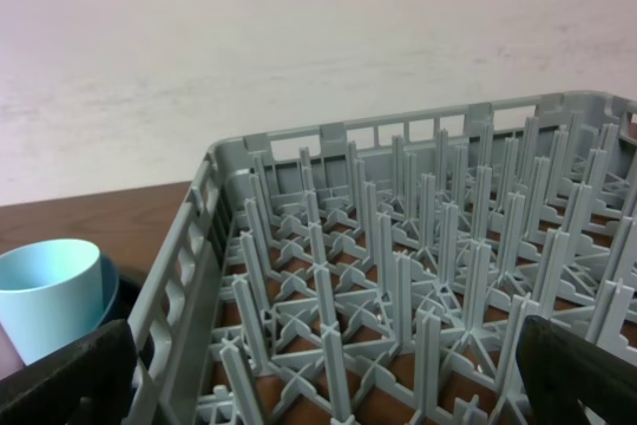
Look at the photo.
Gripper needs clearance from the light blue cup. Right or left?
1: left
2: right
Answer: 2
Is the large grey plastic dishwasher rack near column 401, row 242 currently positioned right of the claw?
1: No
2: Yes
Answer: 2
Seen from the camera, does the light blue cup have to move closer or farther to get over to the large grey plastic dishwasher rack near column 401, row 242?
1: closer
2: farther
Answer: 2
